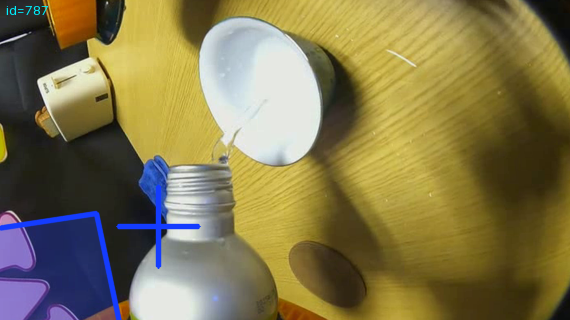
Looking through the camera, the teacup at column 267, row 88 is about 144 millimetres away.
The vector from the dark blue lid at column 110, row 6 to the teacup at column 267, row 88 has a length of 122 millimetres.
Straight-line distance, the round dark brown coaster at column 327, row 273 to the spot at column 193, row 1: 329 millimetres.
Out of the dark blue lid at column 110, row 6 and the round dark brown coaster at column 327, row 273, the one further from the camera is the round dark brown coaster.
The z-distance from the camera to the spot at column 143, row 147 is 490 millimetres.
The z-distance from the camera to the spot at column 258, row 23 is 102 millimetres.
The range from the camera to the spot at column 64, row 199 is 378 millimetres.
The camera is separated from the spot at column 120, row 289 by 344 millimetres.
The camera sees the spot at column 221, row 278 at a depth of 72 millimetres.
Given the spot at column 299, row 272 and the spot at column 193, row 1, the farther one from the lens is the spot at column 299, row 272.
